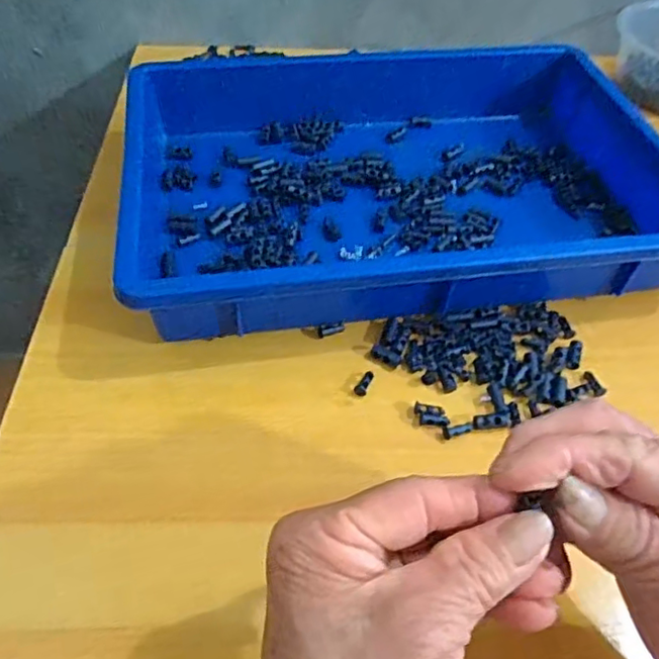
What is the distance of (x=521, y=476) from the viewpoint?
0.193 m

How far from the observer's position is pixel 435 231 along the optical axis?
16.54 inches

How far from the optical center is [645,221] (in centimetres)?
43.0

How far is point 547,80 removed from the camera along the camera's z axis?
503mm

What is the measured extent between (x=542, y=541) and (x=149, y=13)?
1.952ft

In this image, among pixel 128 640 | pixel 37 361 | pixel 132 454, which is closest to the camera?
pixel 128 640

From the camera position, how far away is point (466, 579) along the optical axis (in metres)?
0.182

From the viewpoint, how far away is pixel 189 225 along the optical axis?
415 millimetres

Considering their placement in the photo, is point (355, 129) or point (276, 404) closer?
point (276, 404)

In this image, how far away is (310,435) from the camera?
324mm

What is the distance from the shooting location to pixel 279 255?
0.392 metres

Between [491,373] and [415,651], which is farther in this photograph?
[491,373]

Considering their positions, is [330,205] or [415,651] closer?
[415,651]

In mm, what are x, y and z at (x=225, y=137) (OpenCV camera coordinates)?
(-84, -155, 483)

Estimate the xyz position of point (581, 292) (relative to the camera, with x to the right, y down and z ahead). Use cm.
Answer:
(16.4, -2.4, 39.0)

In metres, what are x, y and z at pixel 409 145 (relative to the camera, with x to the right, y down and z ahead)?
(0.065, -0.149, 0.484)

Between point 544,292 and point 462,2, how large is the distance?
1.179ft

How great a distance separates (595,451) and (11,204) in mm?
738

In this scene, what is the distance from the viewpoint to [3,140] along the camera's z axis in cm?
65.7

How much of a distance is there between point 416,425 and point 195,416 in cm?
12.2

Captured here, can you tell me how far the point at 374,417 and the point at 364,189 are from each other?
0.630ft

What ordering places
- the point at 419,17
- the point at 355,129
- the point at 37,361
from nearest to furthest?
1. the point at 37,361
2. the point at 355,129
3. the point at 419,17

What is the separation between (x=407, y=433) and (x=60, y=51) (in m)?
0.533
